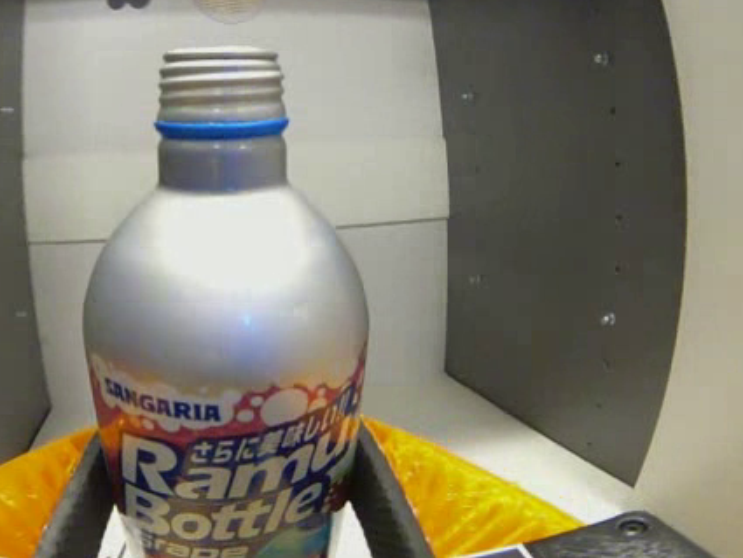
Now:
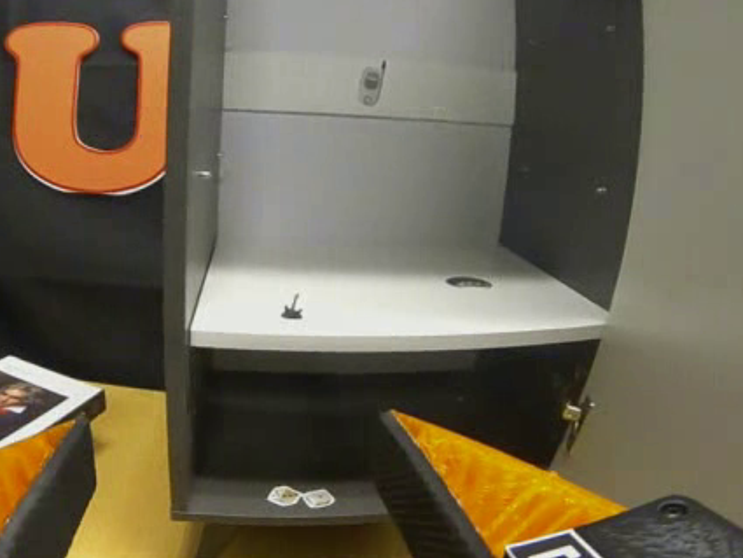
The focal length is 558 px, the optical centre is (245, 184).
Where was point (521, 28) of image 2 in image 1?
[448, 78]
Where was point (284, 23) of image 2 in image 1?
[103, 106]
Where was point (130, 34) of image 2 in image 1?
out of view
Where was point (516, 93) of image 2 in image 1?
[448, 170]
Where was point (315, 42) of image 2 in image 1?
[150, 130]
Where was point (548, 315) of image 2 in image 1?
hidden
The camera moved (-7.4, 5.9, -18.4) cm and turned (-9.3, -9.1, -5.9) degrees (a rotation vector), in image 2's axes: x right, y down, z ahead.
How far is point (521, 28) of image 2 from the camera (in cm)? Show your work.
In image 1: (448, 78)
Lens distortion: too large to triangulate
Depth ~ 56.0 cm
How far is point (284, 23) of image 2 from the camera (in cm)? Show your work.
In image 1: (103, 106)
Lens distortion: too large to triangulate
Depth ~ 59.1 cm
